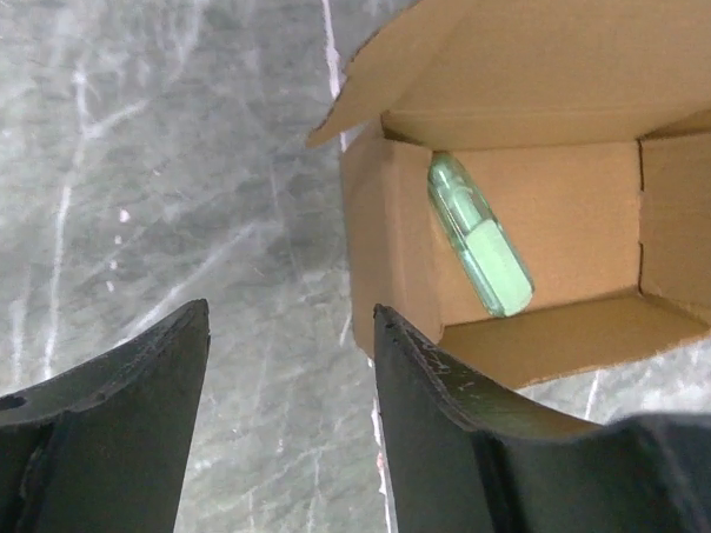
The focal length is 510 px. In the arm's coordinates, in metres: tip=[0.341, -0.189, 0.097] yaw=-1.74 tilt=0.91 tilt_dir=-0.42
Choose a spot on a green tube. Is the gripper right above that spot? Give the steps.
Green tube: pixel (482, 237)
Going straight down, the gripper lands at: (242, 290)
Error right in the image ≈ 0.110 m
Error up in the image ≈ 0.026 m
Image right, in the arm's axes = (cos(yaw), sin(yaw)) = (cos(-1.74), sin(-1.74)) = (-0.168, -0.986)
Image up, in the arm's axes = (-sin(yaw), cos(yaw)) = (0.986, -0.168)
Move = error right × image right + error up × image up = 0.110 × (-0.168, -0.986) + 0.026 × (0.986, -0.168) = (0.007, -0.113) m
New position = tip + move = (0.341, -0.189) + (0.007, -0.113) = (0.348, -0.302) m
Length of the move = √(0.007² + (-0.113)²) = 0.113 m
Lined up (within 0.02 m)? 0.113 ≥ 0.02, so no
